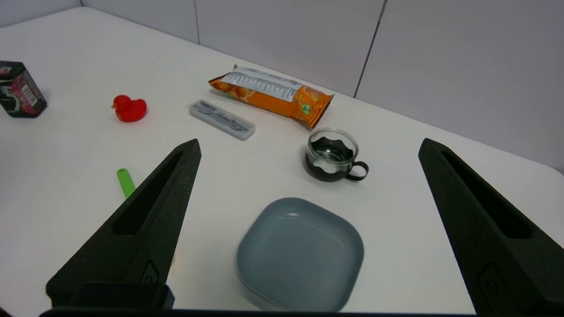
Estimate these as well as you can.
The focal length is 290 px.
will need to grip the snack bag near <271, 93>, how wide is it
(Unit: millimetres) about 68 millimetres
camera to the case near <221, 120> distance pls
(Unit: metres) about 0.491 metres
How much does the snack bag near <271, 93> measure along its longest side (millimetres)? about 205 millimetres
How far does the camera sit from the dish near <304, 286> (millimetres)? about 317 millimetres
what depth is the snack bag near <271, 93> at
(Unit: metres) about 0.511 metres
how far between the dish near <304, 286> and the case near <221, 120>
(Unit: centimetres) about 30.1 centimetres
